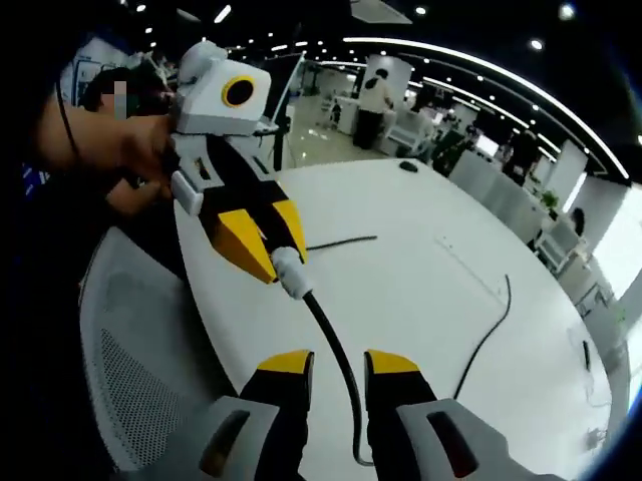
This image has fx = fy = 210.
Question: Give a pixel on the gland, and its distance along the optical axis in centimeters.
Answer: (286, 269), 12.0 centimeters

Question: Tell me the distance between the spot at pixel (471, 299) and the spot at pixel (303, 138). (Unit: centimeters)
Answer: 351.0 centimeters

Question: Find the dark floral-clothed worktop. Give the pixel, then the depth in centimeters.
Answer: dark floral-clothed worktop not visible

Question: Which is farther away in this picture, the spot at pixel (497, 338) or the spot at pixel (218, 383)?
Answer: the spot at pixel (497, 338)

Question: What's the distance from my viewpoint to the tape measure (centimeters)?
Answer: not visible

